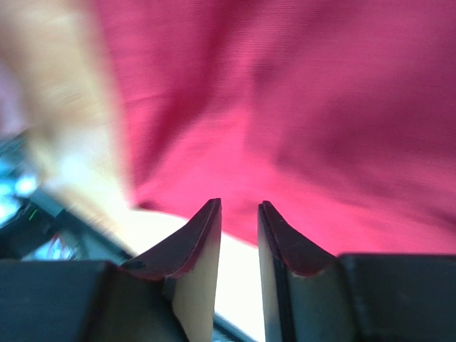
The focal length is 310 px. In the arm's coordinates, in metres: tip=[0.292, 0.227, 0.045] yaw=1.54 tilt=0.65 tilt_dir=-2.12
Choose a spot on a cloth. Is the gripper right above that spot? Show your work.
Cloth: at (347, 109)
Where the gripper would land: (271, 173)
Gap right in the picture ≈ 0.037 m
Gap up in the picture ≈ 0.046 m
Picture right, in the arm's axes = (cos(yaw), sin(yaw)) = (cos(1.54), sin(1.54)) = (0.031, 1.000)
Picture up, in the arm's axes = (-sin(yaw), cos(yaw)) = (-1.000, 0.031)
Move = gap right × picture right + gap up × picture up = 0.037 × (0.031, 1.000) + 0.046 × (-1.000, 0.031) = (-0.045, 0.038) m
Target = tip + move = (0.292, 0.227) + (-0.045, 0.038) = (0.247, 0.265) m
Distance to move = √((-0.045)² + 0.038²) = 0.059 m
Lined up (within 0.02 m)? 0.059 ≥ 0.02, so no
